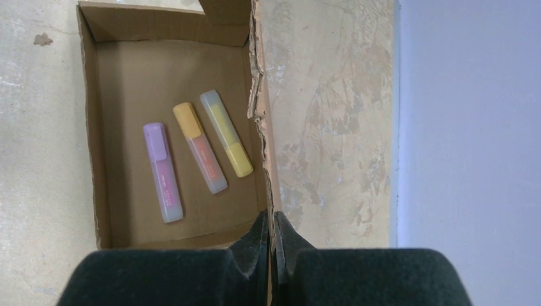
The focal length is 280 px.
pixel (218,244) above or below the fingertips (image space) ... Below.
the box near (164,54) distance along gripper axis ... 249 mm.
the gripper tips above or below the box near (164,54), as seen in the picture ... Below.
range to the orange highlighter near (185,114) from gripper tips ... 231 mm.
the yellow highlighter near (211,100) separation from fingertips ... 244 mm.
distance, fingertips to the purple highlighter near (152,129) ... 234 mm.
